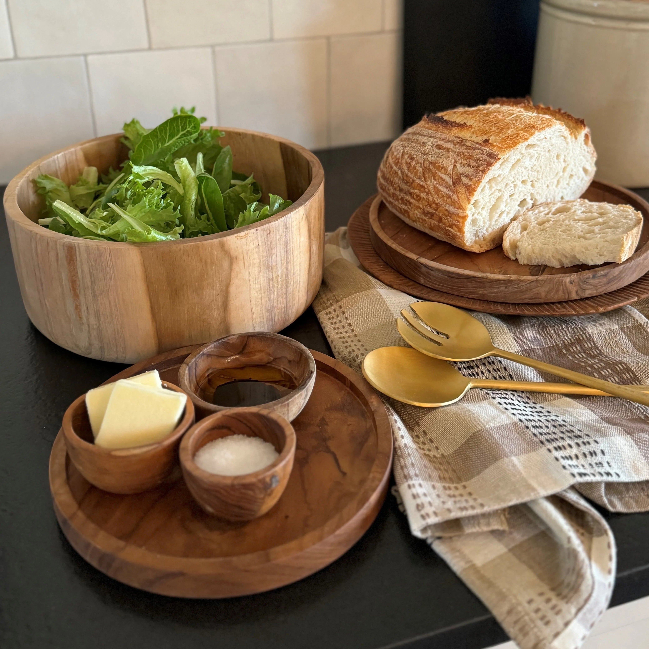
The real-world length of the small wooden bowl near (x=253, y=367) comes to approximately 4.1in.
From the image, the width of the round wooden platter near (x=262, y=543) is estimated at 8.8in.
Comparing how far the small wooden bowl near (x=253, y=367) and the loaf of sourdough bread near (x=484, y=168) are from the camera, the nearer is the small wooden bowl.
In the real world, the longest dimension of the loaf of sourdough bread near (x=484, y=168) is about 8.0in.
A ruler laid along the sliced bread slice near (x=573, y=234) would read about 5.0in.
